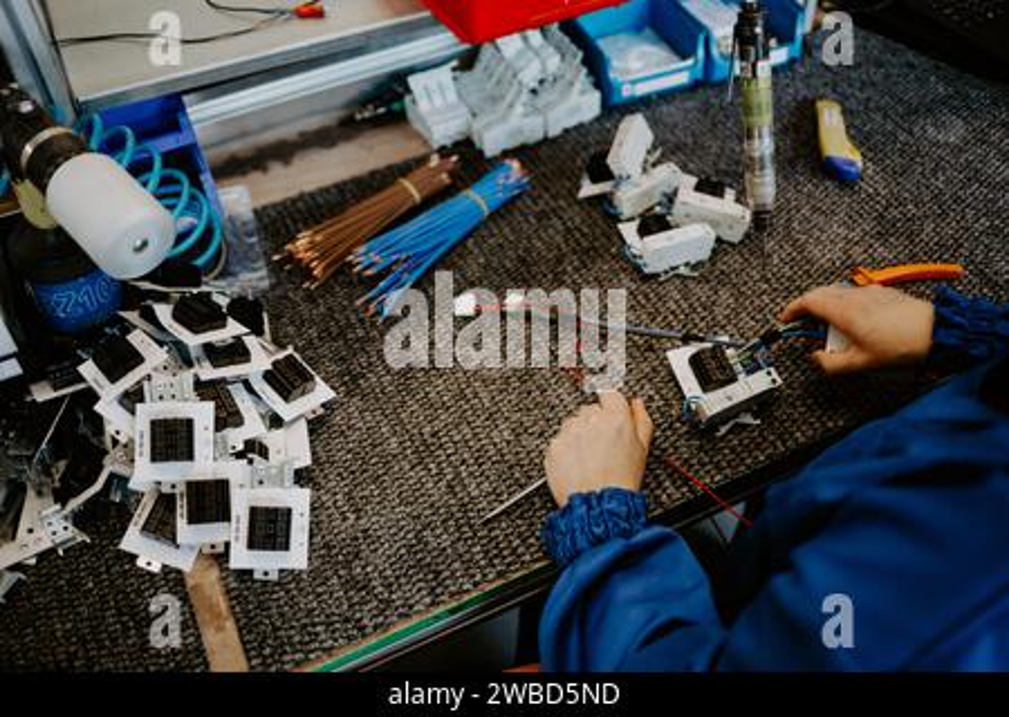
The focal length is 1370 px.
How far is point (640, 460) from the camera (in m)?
1.070
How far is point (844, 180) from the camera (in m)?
1.299
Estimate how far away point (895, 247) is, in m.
1.225
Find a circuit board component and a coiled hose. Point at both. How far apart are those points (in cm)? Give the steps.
Circuit board component: pixel (723, 382), depth: about 110.4 cm
Coiled hose: pixel (167, 191), depth: about 122.9 cm
Offset in the image plane: about 50.7 cm
Depth offset = 122.9 - 110.4 = 12.5 cm
Straight-line distance = sqrt(offset in the image plane^2 + depth offset^2) = sqrt(50.7^2 + 12.5^2) = 52.2 cm
